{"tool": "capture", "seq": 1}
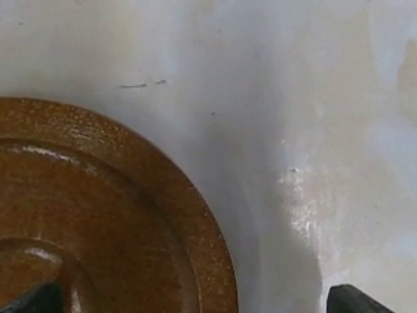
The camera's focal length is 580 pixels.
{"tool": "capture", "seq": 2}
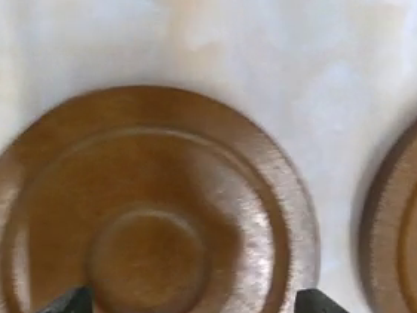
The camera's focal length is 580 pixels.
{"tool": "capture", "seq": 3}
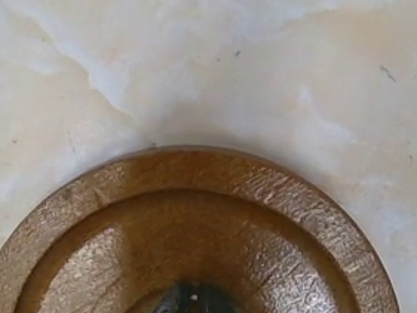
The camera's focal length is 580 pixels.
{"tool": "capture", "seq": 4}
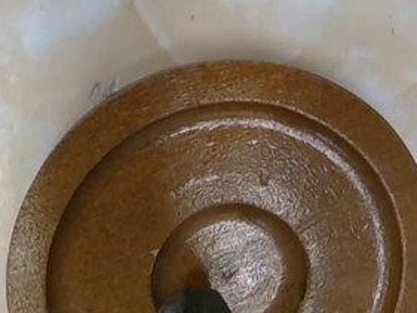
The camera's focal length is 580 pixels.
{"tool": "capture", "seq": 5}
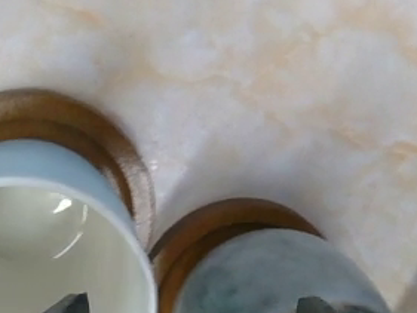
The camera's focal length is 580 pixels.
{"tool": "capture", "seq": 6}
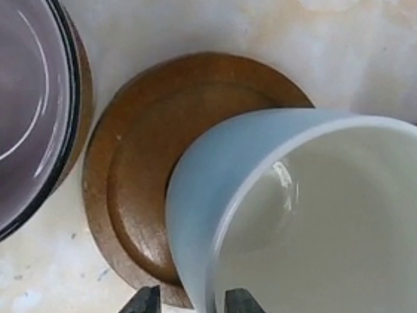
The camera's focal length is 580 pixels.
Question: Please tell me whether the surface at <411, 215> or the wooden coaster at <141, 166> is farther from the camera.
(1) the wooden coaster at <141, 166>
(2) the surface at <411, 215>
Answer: 1

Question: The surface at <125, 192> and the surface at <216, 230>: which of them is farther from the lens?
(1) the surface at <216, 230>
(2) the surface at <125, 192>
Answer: 2

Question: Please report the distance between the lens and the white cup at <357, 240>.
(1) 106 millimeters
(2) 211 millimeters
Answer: 2

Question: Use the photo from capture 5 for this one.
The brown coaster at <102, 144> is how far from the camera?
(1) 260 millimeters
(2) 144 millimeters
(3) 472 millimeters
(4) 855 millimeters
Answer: 1

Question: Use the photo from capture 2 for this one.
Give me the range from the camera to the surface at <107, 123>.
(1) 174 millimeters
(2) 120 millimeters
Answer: 1

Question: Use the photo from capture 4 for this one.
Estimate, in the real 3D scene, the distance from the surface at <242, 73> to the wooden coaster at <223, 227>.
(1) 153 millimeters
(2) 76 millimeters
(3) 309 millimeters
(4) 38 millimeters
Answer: 4

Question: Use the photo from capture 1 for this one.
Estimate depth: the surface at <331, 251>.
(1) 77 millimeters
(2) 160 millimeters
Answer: 2

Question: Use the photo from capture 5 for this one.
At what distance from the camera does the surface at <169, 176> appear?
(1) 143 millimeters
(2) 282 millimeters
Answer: 2

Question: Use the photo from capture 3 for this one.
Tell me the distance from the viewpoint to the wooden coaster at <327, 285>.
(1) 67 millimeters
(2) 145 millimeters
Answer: 2

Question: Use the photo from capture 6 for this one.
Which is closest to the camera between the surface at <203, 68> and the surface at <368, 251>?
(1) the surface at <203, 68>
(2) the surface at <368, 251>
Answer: 2

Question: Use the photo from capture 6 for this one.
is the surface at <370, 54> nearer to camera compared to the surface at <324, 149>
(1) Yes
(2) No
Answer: 2

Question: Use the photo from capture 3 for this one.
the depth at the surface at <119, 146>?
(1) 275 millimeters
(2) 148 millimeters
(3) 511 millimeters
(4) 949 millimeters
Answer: 2

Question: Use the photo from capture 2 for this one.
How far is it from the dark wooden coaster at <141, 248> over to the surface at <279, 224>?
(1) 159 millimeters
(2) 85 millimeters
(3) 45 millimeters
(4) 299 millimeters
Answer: 3

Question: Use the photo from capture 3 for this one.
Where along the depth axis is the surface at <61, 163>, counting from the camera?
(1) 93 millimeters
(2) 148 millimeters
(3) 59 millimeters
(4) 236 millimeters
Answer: 2

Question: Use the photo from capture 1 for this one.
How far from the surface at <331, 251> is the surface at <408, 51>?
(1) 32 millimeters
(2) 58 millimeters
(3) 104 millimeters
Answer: 2

